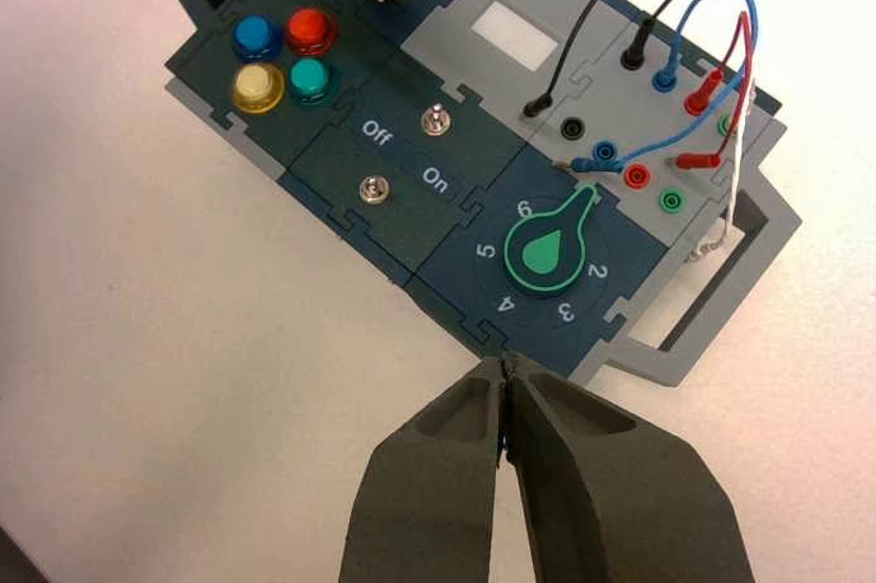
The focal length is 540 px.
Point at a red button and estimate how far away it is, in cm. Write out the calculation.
Location: (312, 27)
Edges: (286, 31), (337, 31)
Apparent size = 337 - 286 = 51 px
Physical size ~ 3.0 cm
Distance = focal length * physical size / apparent size = 540 * 3.0 / 51 = 31.8 cm
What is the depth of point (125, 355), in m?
0.39
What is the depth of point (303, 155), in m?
0.32
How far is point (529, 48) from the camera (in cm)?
32.0
